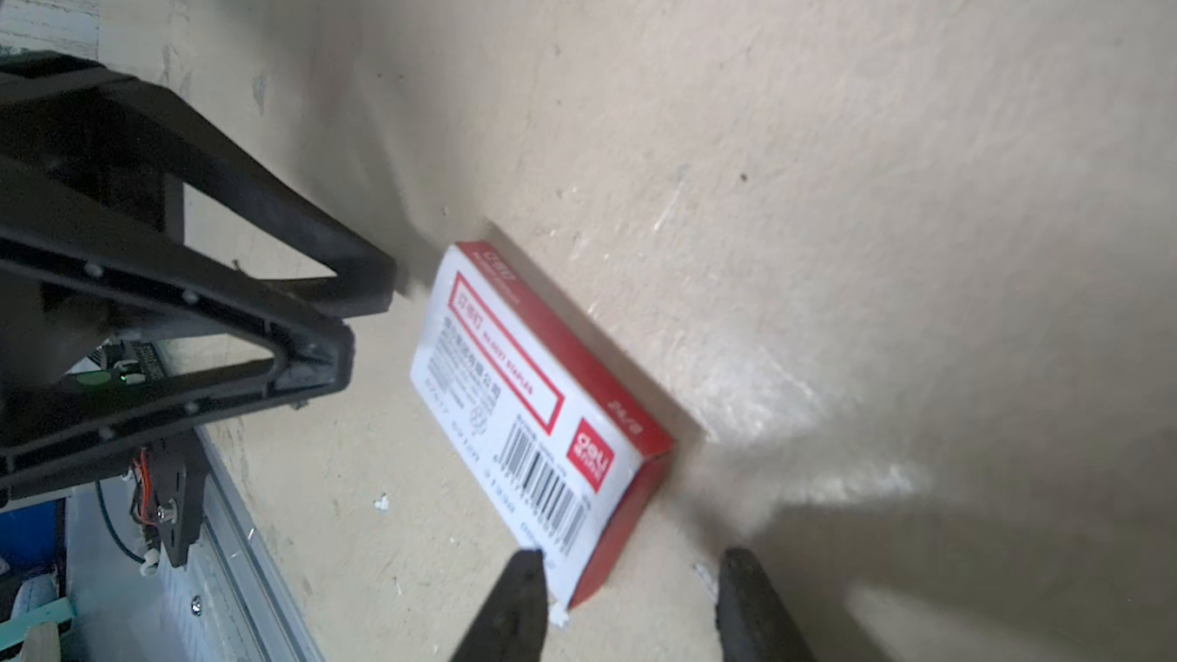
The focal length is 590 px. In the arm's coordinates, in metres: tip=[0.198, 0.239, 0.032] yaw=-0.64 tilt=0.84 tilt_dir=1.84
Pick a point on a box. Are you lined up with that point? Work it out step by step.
Box: pixel (563, 449)
Going straight down, the gripper lands at: (695, 546)
Offset right in the image: about -0.024 m
Offset up in the image: about 0.015 m
Image right, in the arm's axes = (cos(yaw), sin(yaw)) = (cos(-0.64), sin(-0.64)) = (0.802, -0.597)
Image up, in the arm's axes = (-sin(yaw), cos(yaw)) = (0.597, 0.802)
Move = offset right * image right + offset up * image up = -0.024 * (0.802, -0.597) + 0.015 * (0.597, 0.802) = (-0.010, 0.026) m
New position = tip + move = (0.198, 0.239) + (-0.010, 0.026) = (0.188, 0.265) m
Length of the move = sqrt((-0.010)^2 + 0.026^2) = 0.028 m
Lined up (within 0.02 m)? 0.028 >= 0.02, so no
